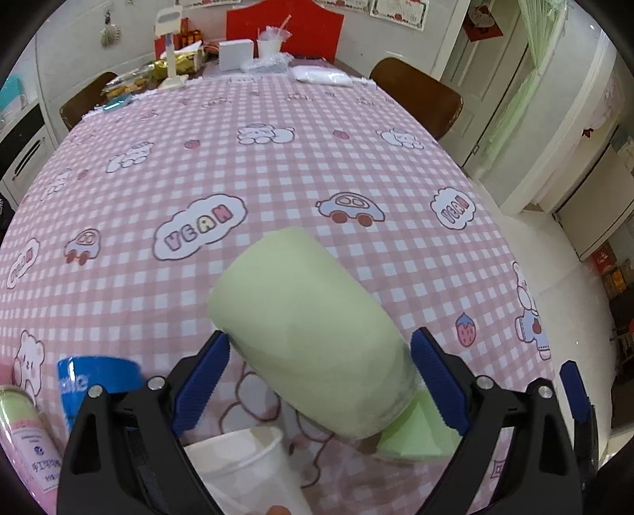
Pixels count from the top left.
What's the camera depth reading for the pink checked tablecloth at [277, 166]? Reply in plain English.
It's 261 mm away.
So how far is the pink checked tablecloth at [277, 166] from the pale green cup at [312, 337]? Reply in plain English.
Roughly 221 mm.
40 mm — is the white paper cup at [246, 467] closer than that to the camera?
No
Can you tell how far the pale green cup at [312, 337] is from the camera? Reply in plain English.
About 97 mm.
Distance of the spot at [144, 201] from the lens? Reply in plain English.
Approximately 210 mm.
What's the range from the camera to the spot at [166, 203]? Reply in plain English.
That's 212 mm.
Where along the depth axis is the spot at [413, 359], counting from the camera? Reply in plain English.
About 106 mm.
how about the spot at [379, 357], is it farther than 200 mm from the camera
No
